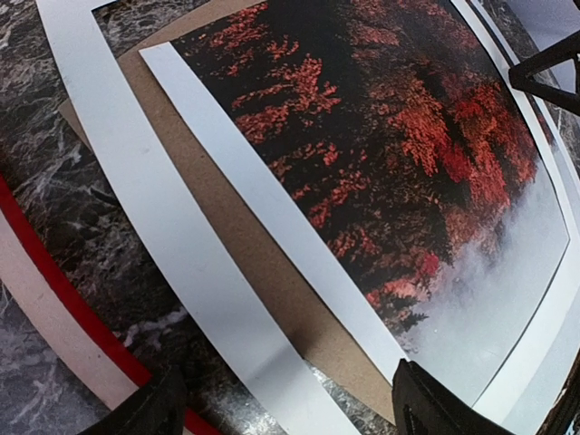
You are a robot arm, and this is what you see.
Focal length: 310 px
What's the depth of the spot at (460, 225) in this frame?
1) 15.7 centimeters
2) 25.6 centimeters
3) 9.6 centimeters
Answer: 1
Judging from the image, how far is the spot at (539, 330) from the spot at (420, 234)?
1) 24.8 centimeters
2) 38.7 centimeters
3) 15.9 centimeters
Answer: 3
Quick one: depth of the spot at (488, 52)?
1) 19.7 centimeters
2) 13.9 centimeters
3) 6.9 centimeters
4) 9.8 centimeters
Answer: 1
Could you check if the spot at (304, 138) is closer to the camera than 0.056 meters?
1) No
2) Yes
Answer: 1
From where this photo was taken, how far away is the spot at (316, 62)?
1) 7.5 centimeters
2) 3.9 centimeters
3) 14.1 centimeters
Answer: 3
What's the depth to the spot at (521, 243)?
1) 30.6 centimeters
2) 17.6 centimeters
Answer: 2
